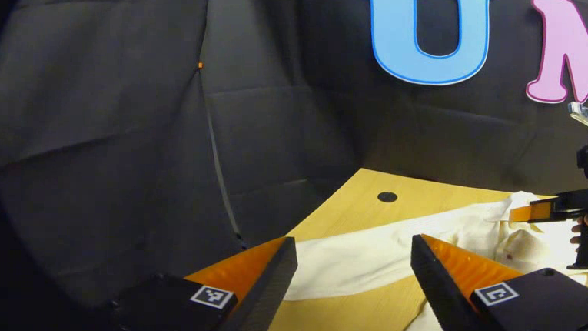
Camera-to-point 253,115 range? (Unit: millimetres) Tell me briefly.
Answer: From the lens, point 253,115 is about 708 millimeters away.
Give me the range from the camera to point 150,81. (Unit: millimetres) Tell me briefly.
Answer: Along the camera's viewing axis, point 150,81 is 487 millimeters out.
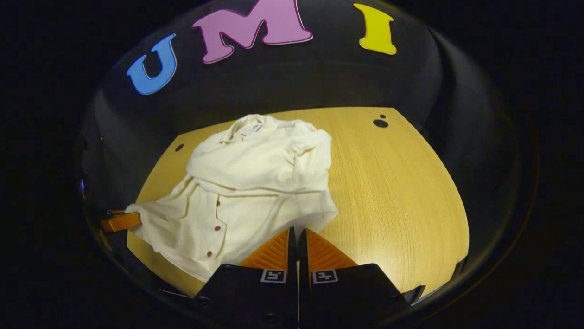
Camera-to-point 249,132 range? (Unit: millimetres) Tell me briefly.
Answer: From the lens, point 249,132 is about 488 millimeters away.
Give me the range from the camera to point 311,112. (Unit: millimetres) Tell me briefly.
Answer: Along the camera's viewing axis, point 311,112 is 539 millimeters out.
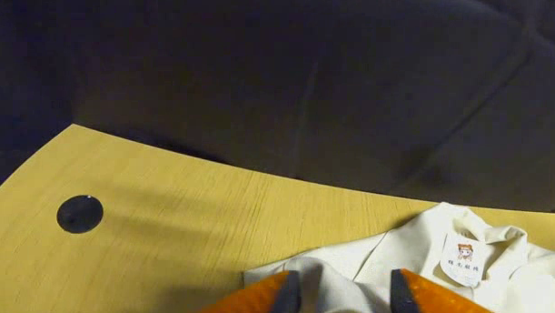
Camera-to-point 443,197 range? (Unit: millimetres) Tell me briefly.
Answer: From the lens, point 443,197 is about 293 millimeters away.
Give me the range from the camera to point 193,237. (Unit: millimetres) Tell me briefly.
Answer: Along the camera's viewing axis, point 193,237 is 242 millimeters out.
